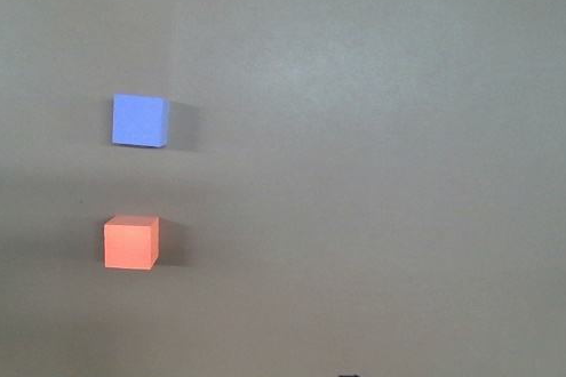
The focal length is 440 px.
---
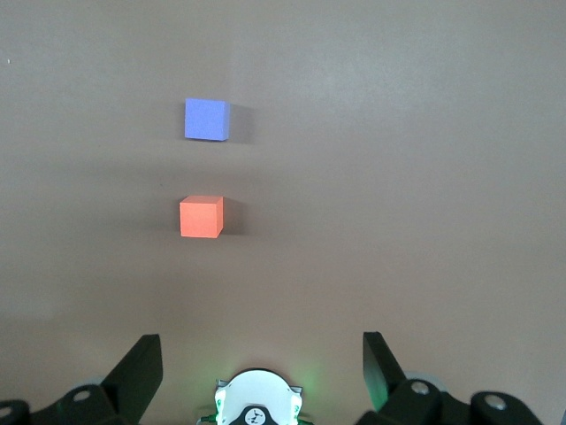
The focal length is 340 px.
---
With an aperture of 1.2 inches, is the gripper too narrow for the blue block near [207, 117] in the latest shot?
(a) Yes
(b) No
a
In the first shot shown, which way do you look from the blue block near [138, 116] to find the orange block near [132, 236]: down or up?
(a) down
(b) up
a
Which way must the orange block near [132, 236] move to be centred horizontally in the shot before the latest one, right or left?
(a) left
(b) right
b
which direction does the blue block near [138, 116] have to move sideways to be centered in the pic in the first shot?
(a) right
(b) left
a
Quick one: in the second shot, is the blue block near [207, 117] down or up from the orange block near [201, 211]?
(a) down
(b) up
b
